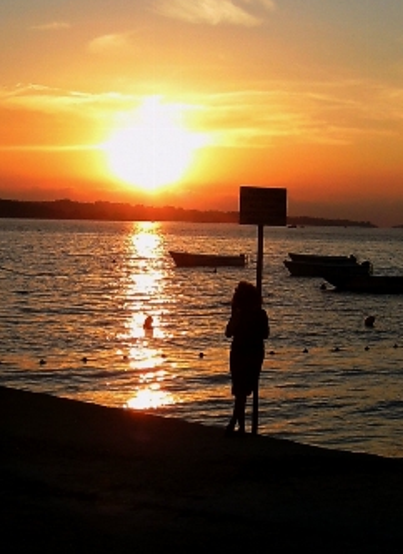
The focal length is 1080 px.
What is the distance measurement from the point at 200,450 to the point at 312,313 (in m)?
52.3

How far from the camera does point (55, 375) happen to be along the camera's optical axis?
32357 millimetres

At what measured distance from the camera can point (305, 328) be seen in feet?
175

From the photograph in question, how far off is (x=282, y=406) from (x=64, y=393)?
5.89 metres

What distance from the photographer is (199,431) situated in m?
12.9

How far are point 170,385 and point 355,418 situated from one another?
6404 millimetres

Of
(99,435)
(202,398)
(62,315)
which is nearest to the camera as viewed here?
(99,435)

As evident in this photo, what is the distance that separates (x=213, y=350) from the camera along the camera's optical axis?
41.3 metres

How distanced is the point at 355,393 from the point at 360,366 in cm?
705

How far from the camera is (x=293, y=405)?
90.1ft

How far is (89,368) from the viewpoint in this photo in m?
34.3

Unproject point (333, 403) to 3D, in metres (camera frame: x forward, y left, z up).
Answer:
(28.20, -3.41, -3.26)

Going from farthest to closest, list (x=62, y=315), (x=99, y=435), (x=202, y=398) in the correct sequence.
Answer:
(x=62, y=315), (x=202, y=398), (x=99, y=435)

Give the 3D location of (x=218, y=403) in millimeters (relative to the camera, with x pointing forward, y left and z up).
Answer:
(26786, -428, -3119)

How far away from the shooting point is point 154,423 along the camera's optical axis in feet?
43.2

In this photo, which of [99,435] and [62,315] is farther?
[62,315]

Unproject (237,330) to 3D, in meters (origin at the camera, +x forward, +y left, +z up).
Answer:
(13.01, -0.43, -0.64)

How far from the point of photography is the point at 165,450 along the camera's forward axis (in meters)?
11.5

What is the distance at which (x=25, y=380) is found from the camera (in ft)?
102

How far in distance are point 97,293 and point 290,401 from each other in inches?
1955

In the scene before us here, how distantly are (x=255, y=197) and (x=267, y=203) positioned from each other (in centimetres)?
17

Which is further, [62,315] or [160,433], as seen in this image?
[62,315]
